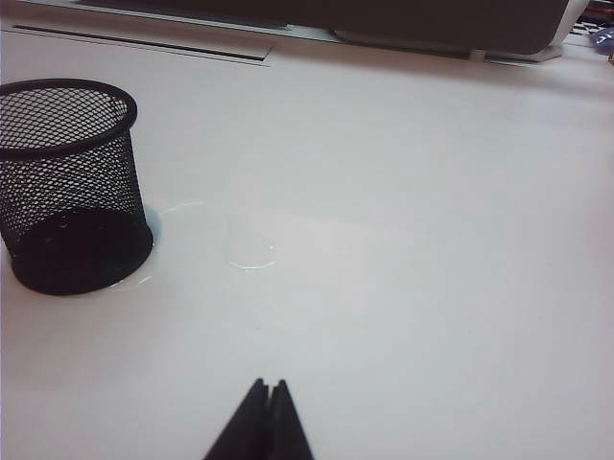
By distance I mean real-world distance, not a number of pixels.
distance from the point at x=28, y=49 to the point at x=200, y=316 is roughly 52.2 cm
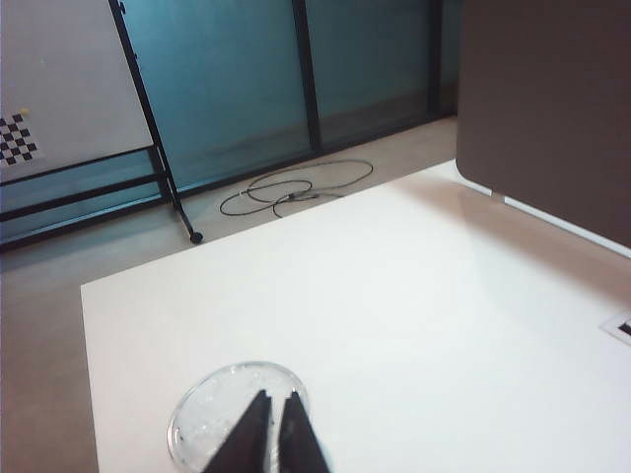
distance from the point at x=404, y=198 to the point at x=215, y=166 is roughly 203.3 cm
